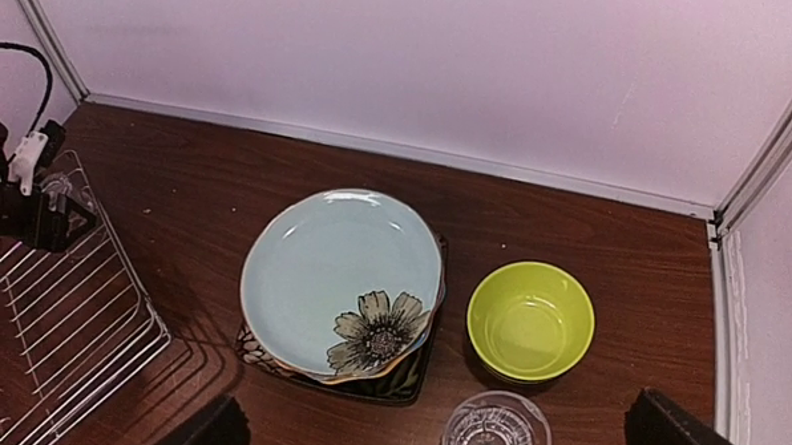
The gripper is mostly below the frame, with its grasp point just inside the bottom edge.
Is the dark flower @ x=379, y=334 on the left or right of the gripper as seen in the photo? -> left
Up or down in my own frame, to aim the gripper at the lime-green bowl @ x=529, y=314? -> down
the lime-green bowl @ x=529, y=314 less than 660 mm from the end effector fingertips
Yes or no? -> yes
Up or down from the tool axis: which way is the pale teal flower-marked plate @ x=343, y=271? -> down
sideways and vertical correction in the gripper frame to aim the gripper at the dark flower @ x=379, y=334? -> left 49 mm and down 190 mm
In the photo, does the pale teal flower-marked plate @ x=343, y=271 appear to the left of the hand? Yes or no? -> yes
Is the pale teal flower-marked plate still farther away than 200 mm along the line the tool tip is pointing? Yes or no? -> yes
